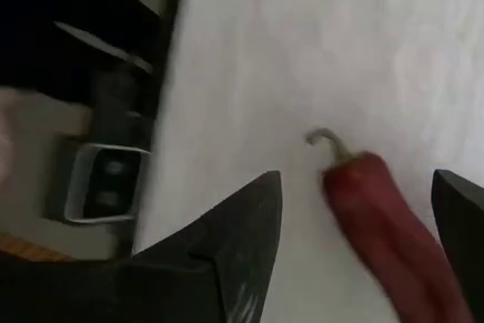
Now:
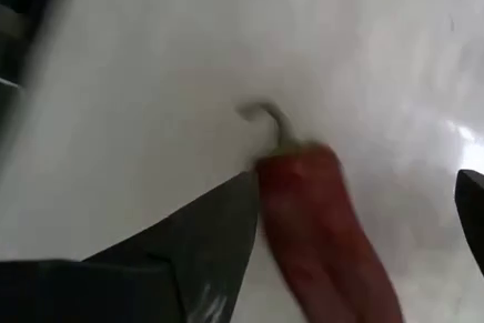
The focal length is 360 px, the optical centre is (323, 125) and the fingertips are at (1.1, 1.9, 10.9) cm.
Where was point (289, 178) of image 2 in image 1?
[348, 183]
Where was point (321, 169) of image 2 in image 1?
[371, 171]
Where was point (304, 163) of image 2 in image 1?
[358, 170]
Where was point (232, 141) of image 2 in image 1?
[302, 161]
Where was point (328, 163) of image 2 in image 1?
[376, 167]
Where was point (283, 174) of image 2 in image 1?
[343, 181]
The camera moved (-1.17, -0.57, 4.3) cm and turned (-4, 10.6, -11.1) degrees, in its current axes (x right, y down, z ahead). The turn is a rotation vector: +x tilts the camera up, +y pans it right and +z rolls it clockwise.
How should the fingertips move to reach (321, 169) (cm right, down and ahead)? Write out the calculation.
Same point in image 1: (371, 171)
Lens distortion: small
With the camera's turn undone = (371, 171) rotated by (4, -10.6, 11.1) degrees = (297, 147)
Parallax in x = 297 - 321 = -24 px
Pixels from centre = 297 - 323 = -26 px
Depth = (focal length * move right - pixels from centre * move ahead) / parallax = (360 * (-1.17) - (-26) * 4.3) / (-24) = (-421.2 - (-111.8)) / (-24) = -309.4 / (-24) = 12.9 cm
Right of the camera = (x - centre x) * depth / focal length = (321 - 323) * 12.9 / 360 = -0.1 cm
Down from the camera = (y - centre y) * depth / focal length = (169 - 125) * 12.9 / 360 = 1.6 cm
From the fingertips = (right, down, depth) - fingertips = (-0.1, 1.6, 12.9) - (1.1, 1.9, 10.9) = (-1.2, -0.3, 2.0) cm
Between the fingers? no
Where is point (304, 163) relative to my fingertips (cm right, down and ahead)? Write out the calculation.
Same point in image 1: (358, 170)
Lens distortion: small
With the camera's turn undone = (358, 170) rotated by (4, -10.6, 11.1) degrees = (285, 144)
Parallax in x = 285 - 304 = -19 px
Pixels from centre = 285 - 323 = -38 px
Depth = (focal length * move right - pixels from centre * move ahead) / parallax = (360 * (-1.17) - (-38) * 4.3) / (-19) = (-421.2 - (-163.4)) / (-19) = -257.8 / (-19) = 13.6 cm
Right of the camera = (x - centre x) * depth / focal length = (304 - 323) * 13.6 / 360 = -0.7 cm
Down from the camera = (y - centre y) * depth / focal length = (163 - 125) * 13.6 / 360 = 1.4 cm
From the fingertips = (right, down, depth) - fingertips = (-0.7, 1.4, 13.6) - (1.1, 1.9, 10.9) = (-1.8, -0.5, 2.7) cm
Between the fingers? no
